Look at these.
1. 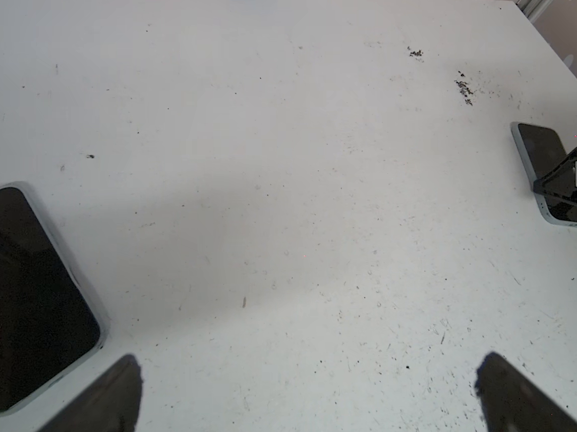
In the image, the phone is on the left.
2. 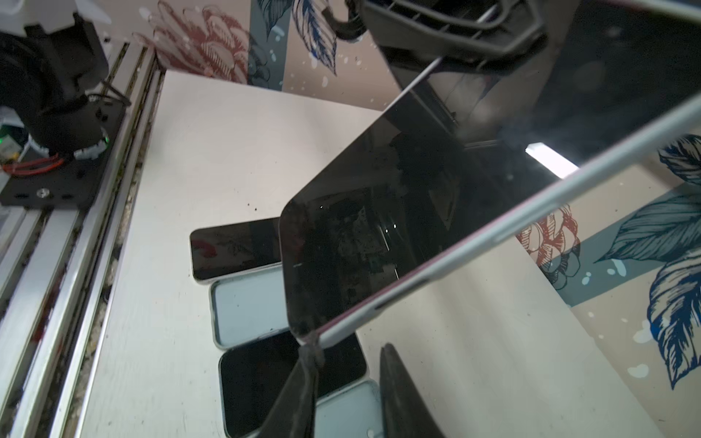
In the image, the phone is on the right.
